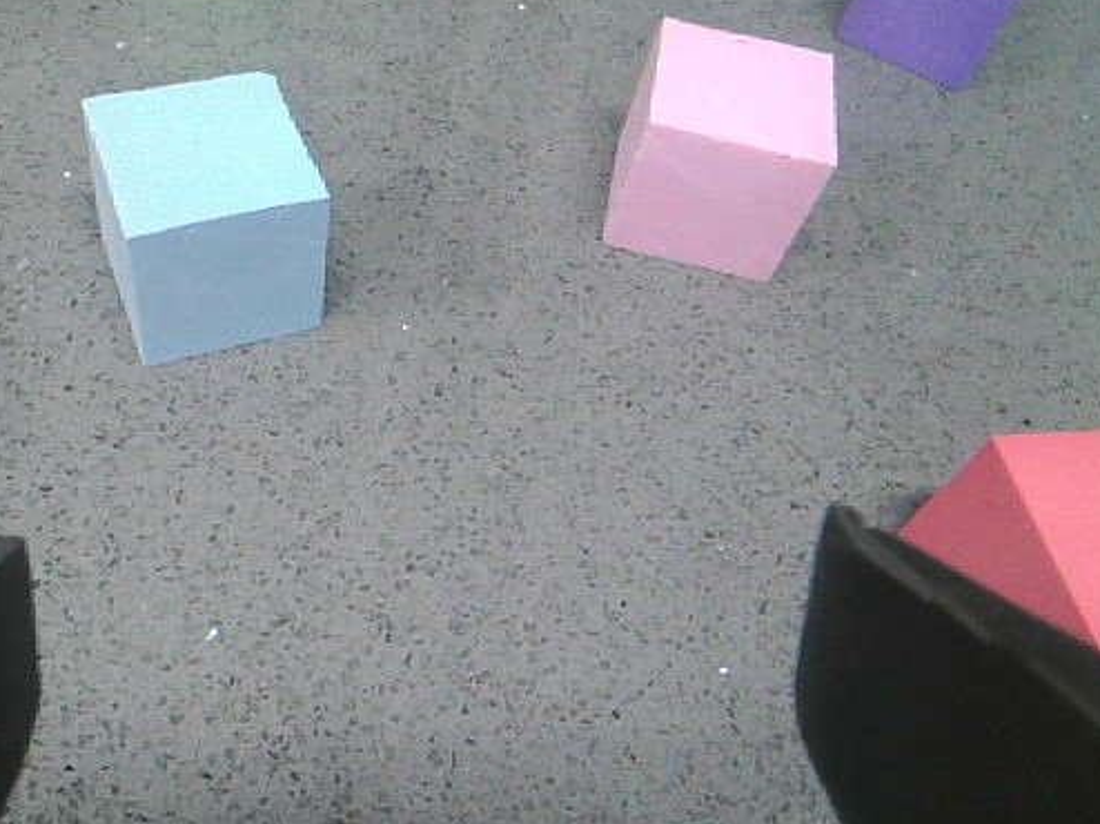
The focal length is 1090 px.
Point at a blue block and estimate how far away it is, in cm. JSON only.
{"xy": [210, 194], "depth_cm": 31.0}
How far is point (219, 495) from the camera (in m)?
0.320
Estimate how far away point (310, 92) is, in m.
0.434
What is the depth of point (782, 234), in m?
0.379
